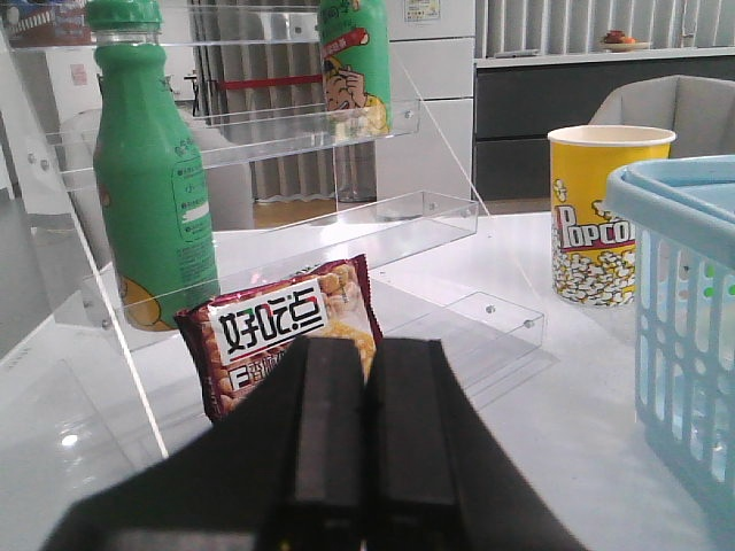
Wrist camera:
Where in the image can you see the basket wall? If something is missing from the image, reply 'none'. x=689, y=323
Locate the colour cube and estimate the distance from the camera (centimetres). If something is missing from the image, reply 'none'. none
